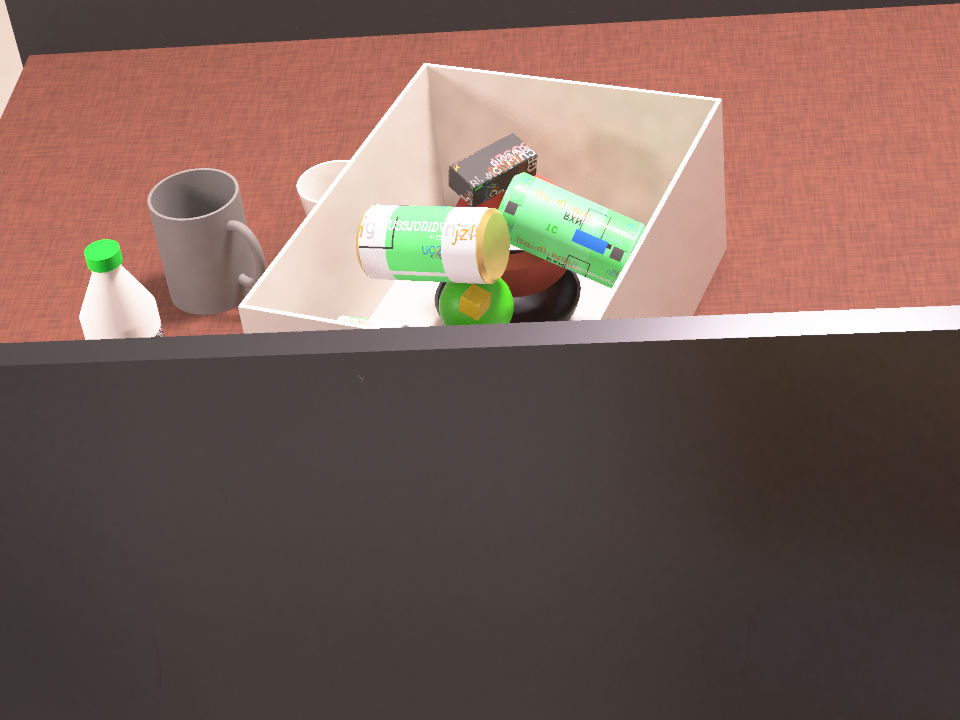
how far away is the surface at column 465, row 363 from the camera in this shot Around 1.10 m
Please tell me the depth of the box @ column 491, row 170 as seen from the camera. Around 1.89 m
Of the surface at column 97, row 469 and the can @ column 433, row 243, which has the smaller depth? The surface at column 97, row 469
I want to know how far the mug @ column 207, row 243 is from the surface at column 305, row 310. Around 0.17 m
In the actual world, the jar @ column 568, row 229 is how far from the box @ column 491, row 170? Around 0.11 m
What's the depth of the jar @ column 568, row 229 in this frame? Around 1.83 m
